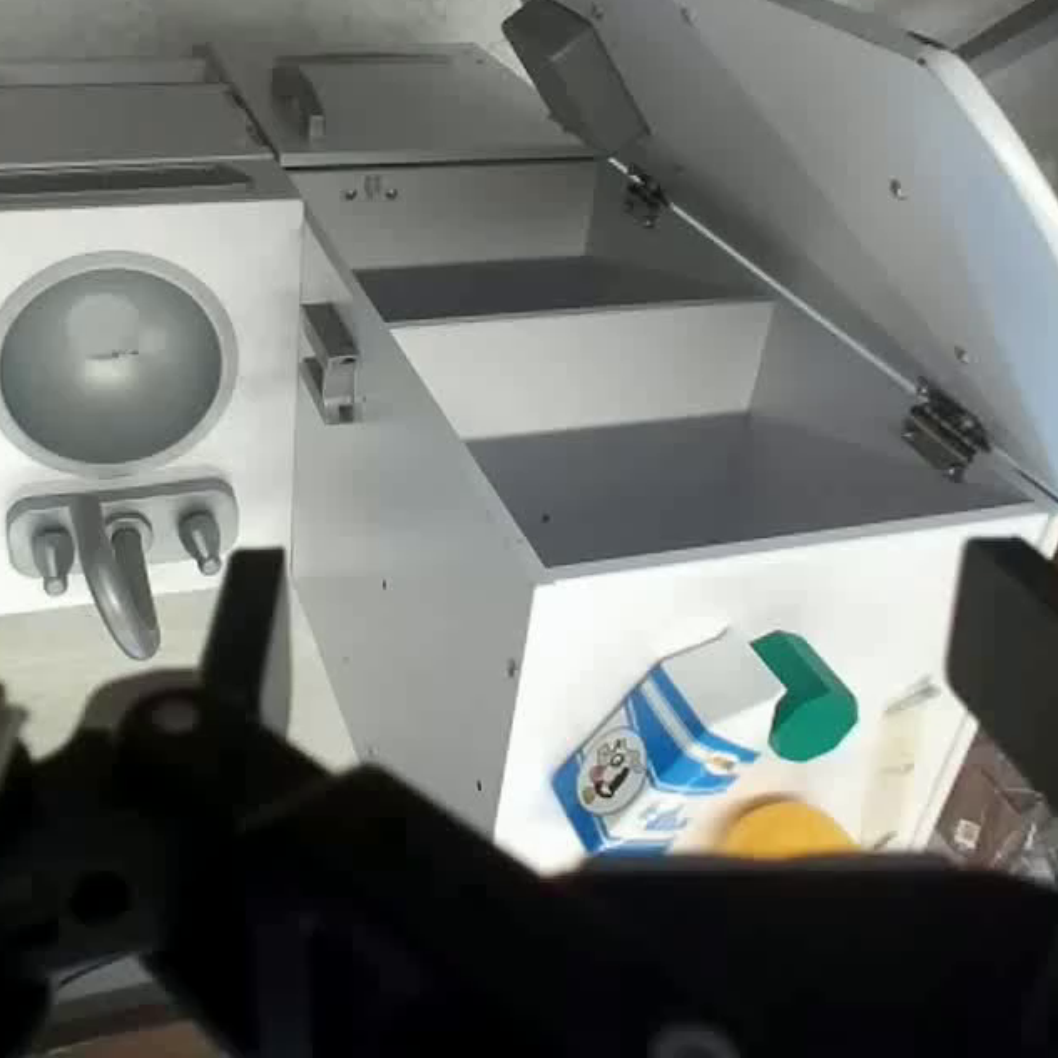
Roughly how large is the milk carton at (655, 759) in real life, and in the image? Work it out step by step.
True span ≈ 12.8 cm
Edges: (566, 814), (820, 659)
Span in pixels = √((820 - 566)² + (814 - 659)²) = 298 px
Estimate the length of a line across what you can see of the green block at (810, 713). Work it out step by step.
True span ≈ 5.1 cm
Edges: (796, 636), (818, 756)
Span in pixels = √((818 - 796)² + (756 - 636)²) = 122 px
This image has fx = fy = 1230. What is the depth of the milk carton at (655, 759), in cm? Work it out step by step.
Distance from the camera = focal length · true span / span in pixels = 1230 · 12.8 / 298 = 52.8 cm
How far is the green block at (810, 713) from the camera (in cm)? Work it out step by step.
Distance from the camera = focal length · true span / span in pixels = 1230 · 5.1 / 122 = 51.4 cm
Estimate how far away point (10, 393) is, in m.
0.779
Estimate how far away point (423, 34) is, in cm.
125.5
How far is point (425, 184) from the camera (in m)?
0.897
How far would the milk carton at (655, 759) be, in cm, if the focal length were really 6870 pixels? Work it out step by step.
Distance from the camera = focal length · true span / span in pixels = 6870 · 12.8 / 298 = 295.1 cm
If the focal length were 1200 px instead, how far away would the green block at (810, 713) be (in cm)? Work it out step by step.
Distance from the camera = focal length · true span / span in pixels = 1200 · 5.1 / 122 = 50.2 cm
